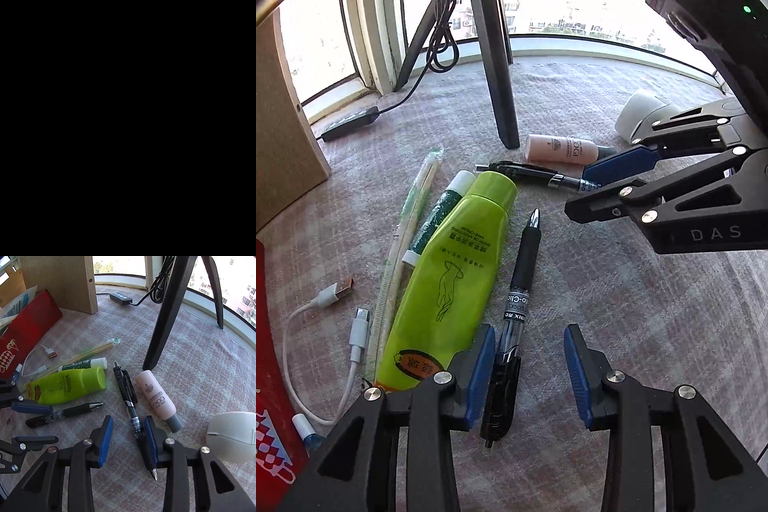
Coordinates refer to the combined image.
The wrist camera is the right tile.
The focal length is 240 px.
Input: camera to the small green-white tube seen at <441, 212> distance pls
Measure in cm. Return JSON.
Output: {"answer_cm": 13.5}
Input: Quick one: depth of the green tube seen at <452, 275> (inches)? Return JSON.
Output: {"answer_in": 4.8}
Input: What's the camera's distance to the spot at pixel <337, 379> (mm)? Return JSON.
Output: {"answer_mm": 107}
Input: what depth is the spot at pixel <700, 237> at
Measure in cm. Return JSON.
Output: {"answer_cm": 6.4}
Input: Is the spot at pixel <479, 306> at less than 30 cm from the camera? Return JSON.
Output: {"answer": true}
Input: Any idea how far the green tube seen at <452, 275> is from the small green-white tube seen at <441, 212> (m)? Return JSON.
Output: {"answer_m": 0.039}
